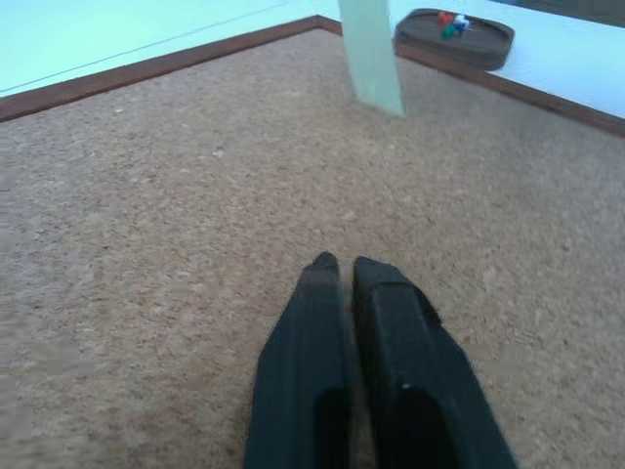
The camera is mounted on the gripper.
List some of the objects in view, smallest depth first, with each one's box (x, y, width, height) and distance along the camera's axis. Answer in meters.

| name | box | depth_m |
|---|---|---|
| dark brown tray | [395, 9, 120, 61] | 0.287 |
| small colorful toy | [438, 12, 32, 27] | 0.312 |

